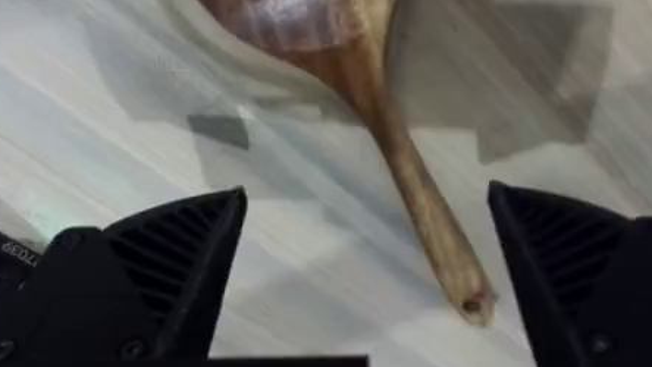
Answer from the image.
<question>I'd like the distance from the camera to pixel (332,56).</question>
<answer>~18.2 centimeters</answer>
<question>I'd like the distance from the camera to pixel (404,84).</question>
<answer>~19.7 centimeters</answer>
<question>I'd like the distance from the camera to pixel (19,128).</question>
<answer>~23.5 centimeters</answer>
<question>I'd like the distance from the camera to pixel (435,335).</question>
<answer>~29.6 centimeters</answer>
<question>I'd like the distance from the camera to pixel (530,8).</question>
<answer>~17.2 centimeters</answer>
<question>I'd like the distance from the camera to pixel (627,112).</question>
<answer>~19.2 centimeters</answer>
